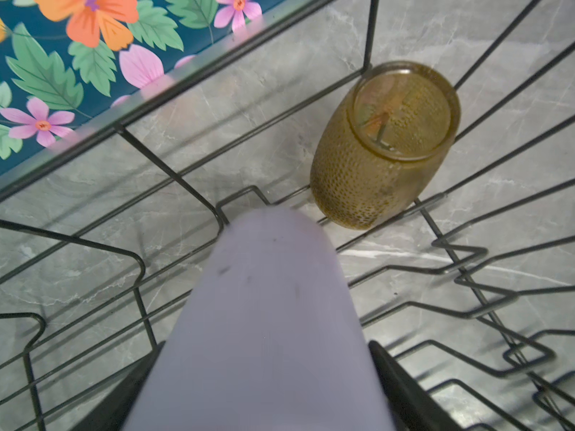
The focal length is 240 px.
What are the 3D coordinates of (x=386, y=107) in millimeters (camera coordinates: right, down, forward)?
(45, -47, 115)

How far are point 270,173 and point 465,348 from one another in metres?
0.195

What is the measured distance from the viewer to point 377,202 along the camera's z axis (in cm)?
13.4

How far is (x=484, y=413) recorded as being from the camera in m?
0.064

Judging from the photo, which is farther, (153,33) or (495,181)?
(153,33)

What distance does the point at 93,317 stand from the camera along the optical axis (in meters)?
0.206

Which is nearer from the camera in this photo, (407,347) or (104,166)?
(407,347)

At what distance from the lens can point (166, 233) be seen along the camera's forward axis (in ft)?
0.709

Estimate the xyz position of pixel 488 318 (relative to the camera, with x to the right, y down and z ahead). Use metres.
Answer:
(0.146, 0.070, 0.187)

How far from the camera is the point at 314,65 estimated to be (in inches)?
9.45

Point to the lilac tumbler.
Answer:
[267,317]

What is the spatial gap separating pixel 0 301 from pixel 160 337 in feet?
0.583

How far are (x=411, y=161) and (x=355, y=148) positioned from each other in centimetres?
2.4

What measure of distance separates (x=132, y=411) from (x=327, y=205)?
13.7 centimetres

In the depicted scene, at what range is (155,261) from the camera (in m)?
0.211

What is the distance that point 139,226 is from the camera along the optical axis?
8.65 inches

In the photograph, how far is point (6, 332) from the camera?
0.210 meters

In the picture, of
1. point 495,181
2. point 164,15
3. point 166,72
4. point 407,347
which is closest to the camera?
point 407,347
